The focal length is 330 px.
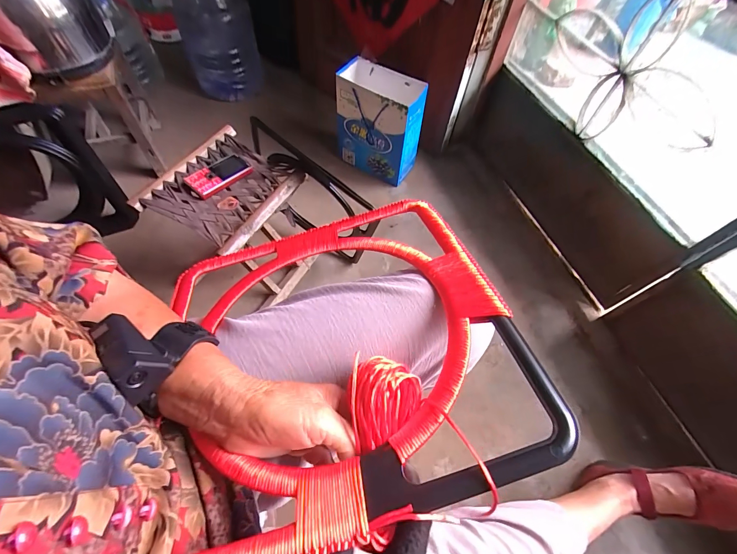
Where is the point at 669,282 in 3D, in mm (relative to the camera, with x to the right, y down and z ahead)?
(622, 11, 683)

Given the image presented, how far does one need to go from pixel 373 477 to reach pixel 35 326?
0.217 m

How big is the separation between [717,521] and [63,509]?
0.832 m

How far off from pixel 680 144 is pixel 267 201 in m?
0.771

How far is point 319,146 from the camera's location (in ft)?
3.962

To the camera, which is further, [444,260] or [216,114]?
[216,114]

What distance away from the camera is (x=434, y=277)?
33.5cm

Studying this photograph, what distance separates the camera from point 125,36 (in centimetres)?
113.9

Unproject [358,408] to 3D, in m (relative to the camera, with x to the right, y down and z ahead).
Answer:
(-0.007, 0.100, 0.251)

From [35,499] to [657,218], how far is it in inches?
37.13

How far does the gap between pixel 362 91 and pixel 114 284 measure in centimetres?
82.8

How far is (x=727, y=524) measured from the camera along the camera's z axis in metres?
0.515

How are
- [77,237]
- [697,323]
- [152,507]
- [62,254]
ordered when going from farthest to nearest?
1. [697,323]
2. [77,237]
3. [62,254]
4. [152,507]

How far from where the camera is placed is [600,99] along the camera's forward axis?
733 millimetres

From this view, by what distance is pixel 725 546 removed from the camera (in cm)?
62.9

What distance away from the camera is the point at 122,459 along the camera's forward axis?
20.4 cm

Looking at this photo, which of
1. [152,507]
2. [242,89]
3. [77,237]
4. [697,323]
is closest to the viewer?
[152,507]

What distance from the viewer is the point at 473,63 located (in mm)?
916

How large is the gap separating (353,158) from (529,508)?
103.3cm

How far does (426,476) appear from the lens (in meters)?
0.692

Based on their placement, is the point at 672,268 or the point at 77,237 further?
the point at 672,268

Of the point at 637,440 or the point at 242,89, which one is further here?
the point at 242,89

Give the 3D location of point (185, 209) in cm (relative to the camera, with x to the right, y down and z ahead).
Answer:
(-34.5, -12.7, 62.2)
